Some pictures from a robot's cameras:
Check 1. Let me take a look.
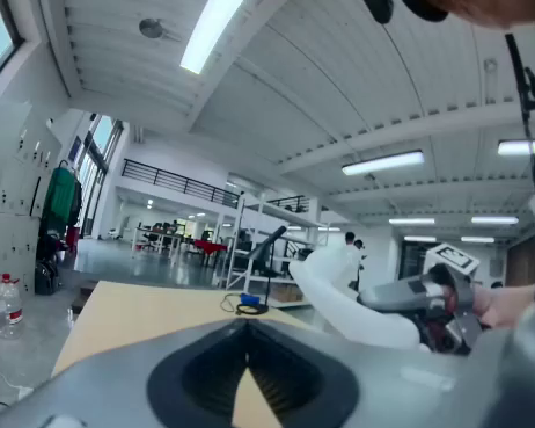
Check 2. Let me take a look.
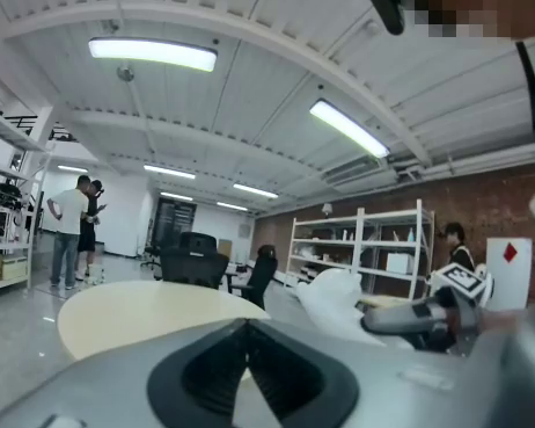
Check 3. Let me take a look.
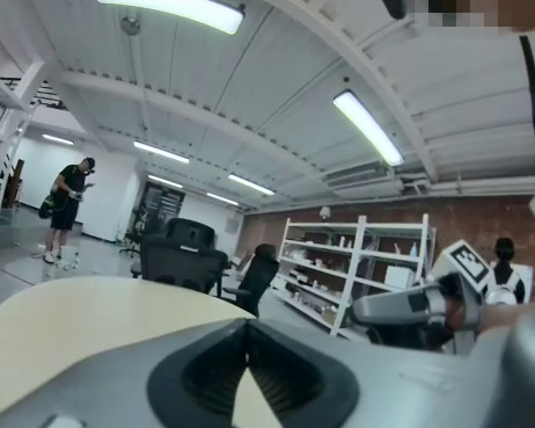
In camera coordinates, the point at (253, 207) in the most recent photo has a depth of 4.30 m.
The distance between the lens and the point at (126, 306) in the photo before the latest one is 0.44 m.
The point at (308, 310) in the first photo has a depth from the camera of 2.61 m.
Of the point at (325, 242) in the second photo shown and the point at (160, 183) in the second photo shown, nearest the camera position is the point at (325, 242) in the second photo shown.
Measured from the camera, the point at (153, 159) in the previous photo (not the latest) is 2.98 m away.
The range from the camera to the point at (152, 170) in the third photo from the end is 4.33 m.
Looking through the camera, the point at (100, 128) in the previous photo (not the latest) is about 1.84 m away.
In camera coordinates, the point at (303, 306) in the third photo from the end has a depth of 2.76 m.
